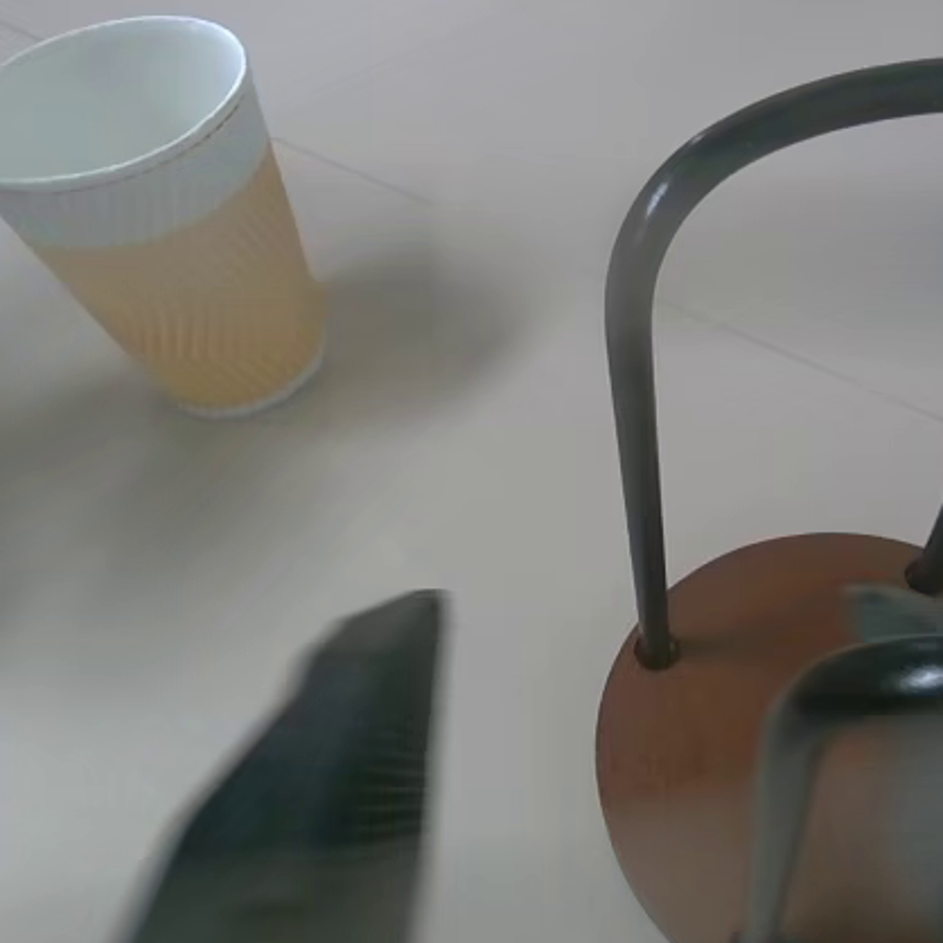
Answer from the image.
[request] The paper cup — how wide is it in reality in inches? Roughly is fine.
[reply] 3
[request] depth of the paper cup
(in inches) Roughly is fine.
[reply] 9
